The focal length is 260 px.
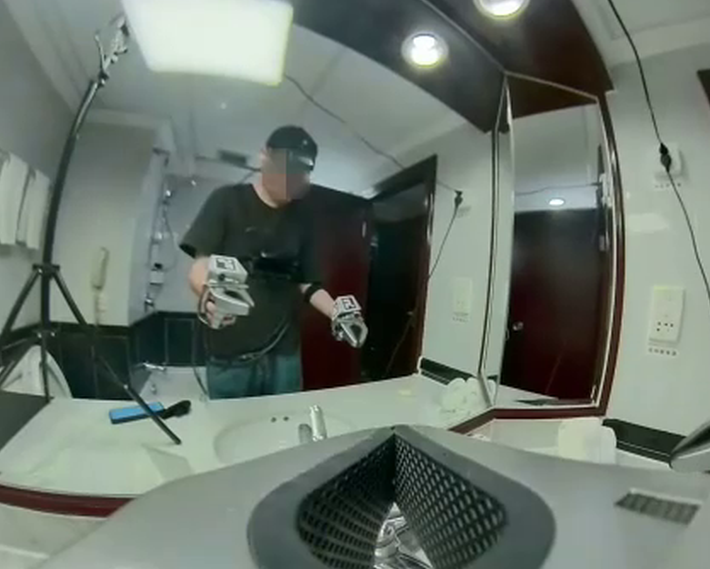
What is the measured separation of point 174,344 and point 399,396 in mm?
2044

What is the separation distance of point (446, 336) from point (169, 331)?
2217 mm

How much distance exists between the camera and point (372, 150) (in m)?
1.64

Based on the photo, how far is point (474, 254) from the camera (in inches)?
39.87

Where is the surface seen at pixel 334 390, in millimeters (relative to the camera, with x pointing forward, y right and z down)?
(1017, -91, 440)

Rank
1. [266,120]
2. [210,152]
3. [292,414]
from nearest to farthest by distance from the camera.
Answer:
[292,414]
[266,120]
[210,152]

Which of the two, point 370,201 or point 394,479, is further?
point 370,201

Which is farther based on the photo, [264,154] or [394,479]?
[264,154]

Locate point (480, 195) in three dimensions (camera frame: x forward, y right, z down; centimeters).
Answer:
(99.6, 53.5, -39.5)

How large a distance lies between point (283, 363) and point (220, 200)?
0.67m

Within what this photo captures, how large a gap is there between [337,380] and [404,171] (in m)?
1.54

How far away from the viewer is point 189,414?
690mm

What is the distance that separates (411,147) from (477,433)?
1.54 metres

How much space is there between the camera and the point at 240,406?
81.6cm

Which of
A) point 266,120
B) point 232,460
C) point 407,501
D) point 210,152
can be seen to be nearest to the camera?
point 407,501

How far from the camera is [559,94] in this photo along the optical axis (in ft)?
1.97

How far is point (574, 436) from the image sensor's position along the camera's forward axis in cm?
46.3

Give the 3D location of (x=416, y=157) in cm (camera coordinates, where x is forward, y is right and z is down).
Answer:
(141.2, 34.9, -76.0)

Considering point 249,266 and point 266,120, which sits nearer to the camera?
point 249,266

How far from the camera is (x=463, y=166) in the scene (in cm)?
108.9

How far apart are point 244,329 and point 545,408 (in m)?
1.02

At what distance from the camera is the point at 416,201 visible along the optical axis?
143.3 cm

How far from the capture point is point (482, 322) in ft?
3.12
